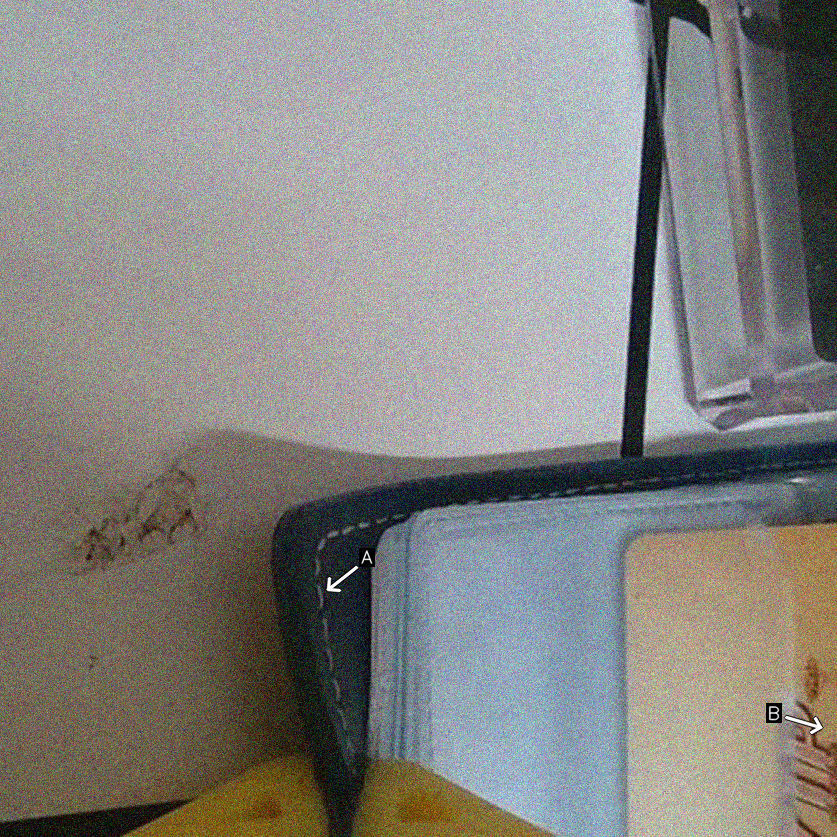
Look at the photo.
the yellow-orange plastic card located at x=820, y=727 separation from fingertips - 0.064 m.
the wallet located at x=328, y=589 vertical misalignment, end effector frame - Up: 0.021 m.
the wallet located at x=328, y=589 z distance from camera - 0.092 m.
